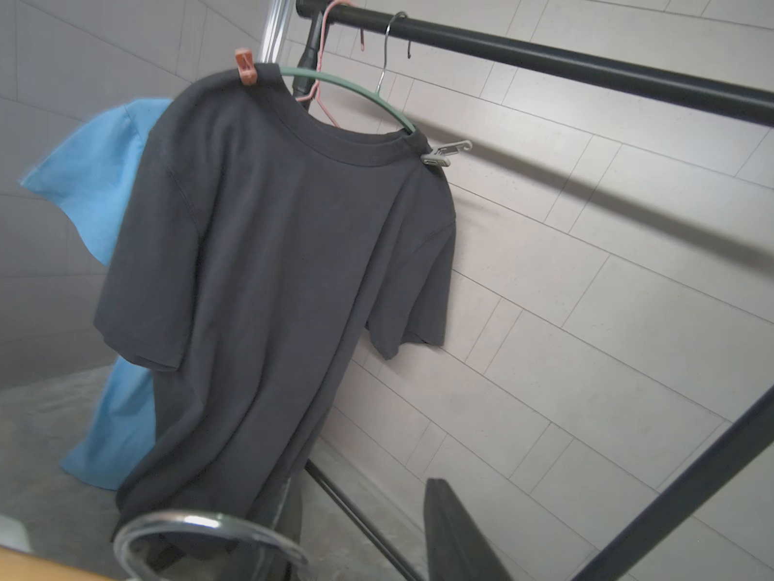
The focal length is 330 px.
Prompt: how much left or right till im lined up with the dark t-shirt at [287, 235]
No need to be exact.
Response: Left by 10 centimetres

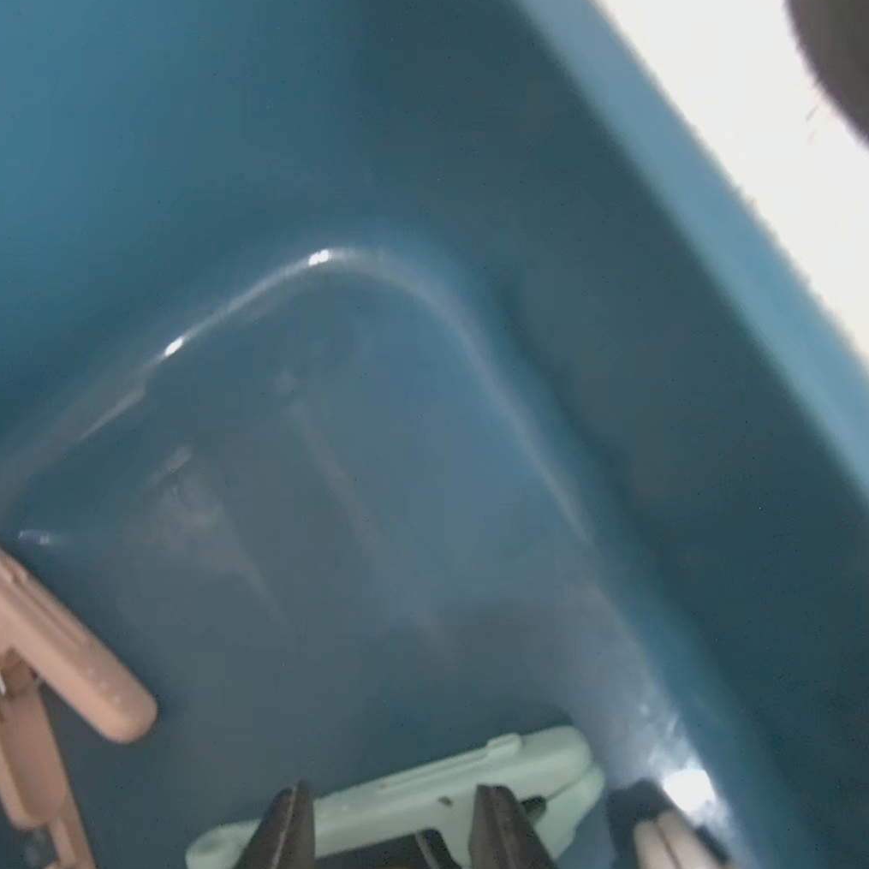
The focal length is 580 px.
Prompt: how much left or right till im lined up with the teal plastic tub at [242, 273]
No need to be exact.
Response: Left by 3 centimetres

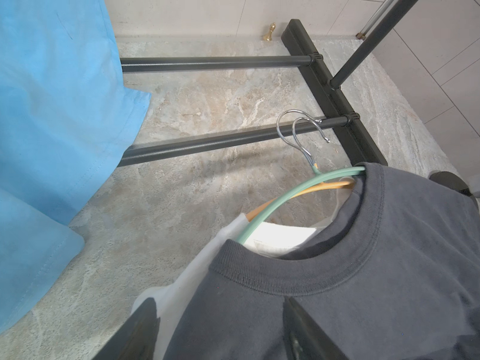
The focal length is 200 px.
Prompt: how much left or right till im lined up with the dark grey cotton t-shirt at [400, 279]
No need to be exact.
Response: Right by 16 centimetres

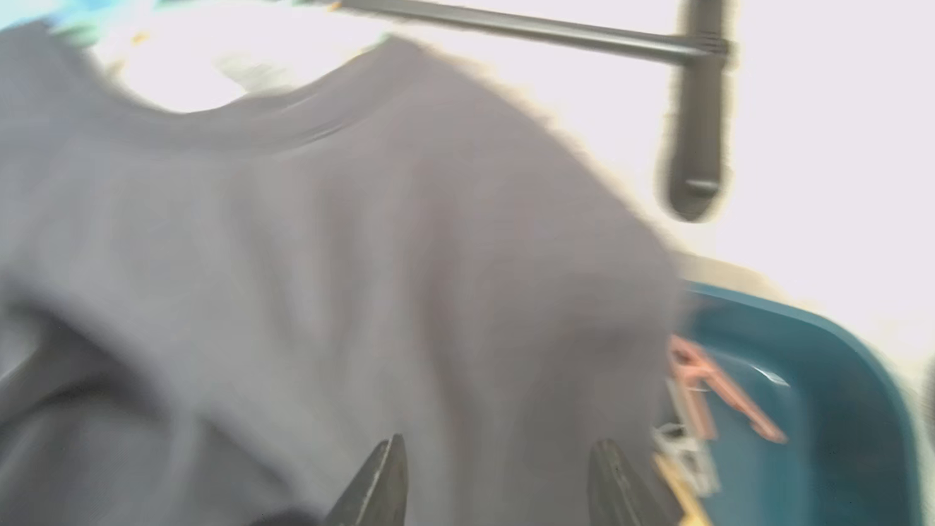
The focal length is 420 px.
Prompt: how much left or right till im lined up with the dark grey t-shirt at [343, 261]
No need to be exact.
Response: Left by 6 centimetres

